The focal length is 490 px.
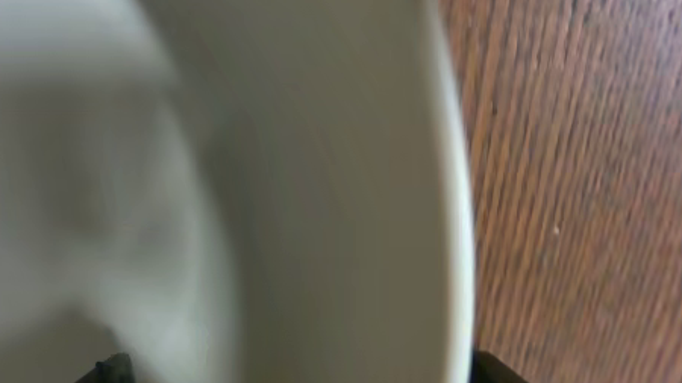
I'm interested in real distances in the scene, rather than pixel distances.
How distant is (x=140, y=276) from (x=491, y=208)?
71 millimetres

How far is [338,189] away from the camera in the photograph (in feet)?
0.300

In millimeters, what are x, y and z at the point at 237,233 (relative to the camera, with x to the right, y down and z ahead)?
(-21, 8, 95)

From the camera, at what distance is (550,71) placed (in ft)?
0.280

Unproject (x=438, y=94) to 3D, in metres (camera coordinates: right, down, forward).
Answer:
(0.016, -0.017, 0.086)

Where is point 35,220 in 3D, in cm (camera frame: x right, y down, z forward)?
(-6.5, 0.6, 9.9)

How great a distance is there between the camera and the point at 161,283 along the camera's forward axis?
0.099 m

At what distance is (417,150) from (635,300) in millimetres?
48

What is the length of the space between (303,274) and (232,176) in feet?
0.078

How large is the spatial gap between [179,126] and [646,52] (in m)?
0.080

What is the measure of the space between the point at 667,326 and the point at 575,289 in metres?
0.017

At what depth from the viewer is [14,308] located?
0.104 m

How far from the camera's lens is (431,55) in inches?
3.34

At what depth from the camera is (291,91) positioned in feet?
0.288

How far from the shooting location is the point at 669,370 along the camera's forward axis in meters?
0.096

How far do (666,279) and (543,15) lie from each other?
0.051m

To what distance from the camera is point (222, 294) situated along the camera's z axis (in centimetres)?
9.9

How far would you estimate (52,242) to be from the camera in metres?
0.099
